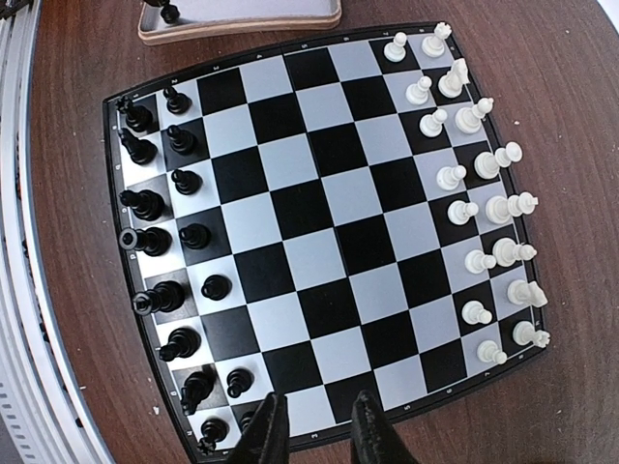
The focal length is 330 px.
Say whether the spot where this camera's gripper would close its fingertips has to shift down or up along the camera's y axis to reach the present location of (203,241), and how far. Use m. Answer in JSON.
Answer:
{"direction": "up", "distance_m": 0.048}

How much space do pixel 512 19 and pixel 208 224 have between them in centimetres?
34.1

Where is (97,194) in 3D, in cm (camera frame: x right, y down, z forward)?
(-16.5, -2.6, 21.1)

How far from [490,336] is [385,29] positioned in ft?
0.783

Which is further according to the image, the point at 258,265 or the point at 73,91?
the point at 73,91

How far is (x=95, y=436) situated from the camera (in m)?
0.193

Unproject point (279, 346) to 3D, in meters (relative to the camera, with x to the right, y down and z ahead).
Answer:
(-0.022, 0.072, 0.192)

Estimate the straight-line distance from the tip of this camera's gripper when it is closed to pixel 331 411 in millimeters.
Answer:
117

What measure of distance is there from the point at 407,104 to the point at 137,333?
0.819 feet

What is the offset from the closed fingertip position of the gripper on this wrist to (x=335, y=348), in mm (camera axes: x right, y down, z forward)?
(11, 19, 102)

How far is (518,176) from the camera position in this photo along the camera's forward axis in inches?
8.95

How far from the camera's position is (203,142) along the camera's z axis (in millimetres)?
201

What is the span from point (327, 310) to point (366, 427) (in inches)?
4.91

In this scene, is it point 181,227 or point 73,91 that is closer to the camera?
point 181,227

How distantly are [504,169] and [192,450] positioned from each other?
30.0 centimetres

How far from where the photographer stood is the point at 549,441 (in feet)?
0.688

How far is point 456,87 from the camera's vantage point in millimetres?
202

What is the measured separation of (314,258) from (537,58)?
0.290 meters

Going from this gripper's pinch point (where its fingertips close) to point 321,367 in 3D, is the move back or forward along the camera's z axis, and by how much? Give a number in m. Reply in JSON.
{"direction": "forward", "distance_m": 0.100}

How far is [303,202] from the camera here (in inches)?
7.89

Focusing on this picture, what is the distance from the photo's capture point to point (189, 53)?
22.3 cm

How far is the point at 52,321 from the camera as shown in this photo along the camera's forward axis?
0.657 ft

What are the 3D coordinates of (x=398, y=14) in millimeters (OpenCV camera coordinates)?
(73, -185, 235)

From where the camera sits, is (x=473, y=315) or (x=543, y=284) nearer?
(x=473, y=315)

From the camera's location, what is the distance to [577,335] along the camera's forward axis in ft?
0.719
